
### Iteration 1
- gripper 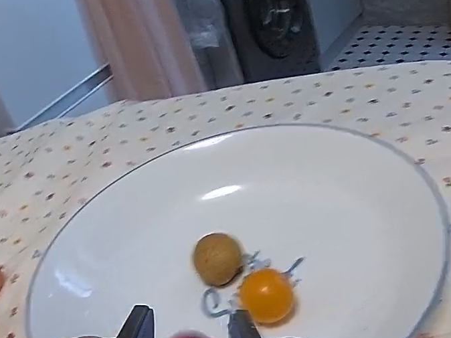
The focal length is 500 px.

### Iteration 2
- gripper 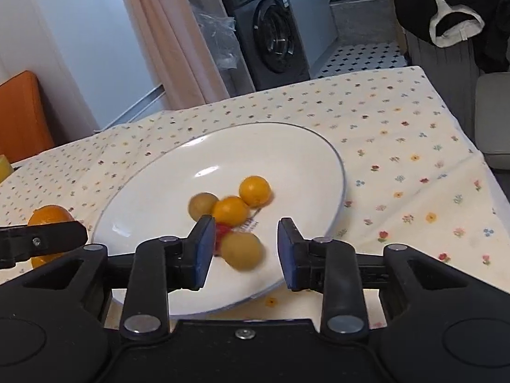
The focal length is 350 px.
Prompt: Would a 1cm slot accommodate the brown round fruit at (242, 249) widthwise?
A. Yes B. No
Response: B

